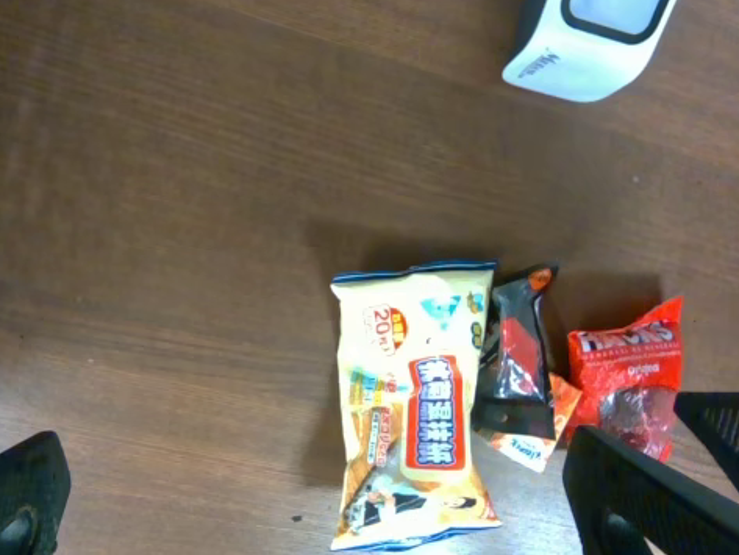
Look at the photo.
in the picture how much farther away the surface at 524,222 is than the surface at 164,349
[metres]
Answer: 0.059 meters
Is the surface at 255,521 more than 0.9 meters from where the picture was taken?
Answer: no
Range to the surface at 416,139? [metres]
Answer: 0.407 meters
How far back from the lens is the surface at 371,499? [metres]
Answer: 0.364 meters
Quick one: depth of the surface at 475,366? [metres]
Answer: 0.384 meters
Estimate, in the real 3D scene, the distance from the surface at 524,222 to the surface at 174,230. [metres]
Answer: 0.281 meters
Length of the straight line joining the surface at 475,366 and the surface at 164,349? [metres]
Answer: 0.234 meters
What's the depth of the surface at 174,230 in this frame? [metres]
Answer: 0.369 meters
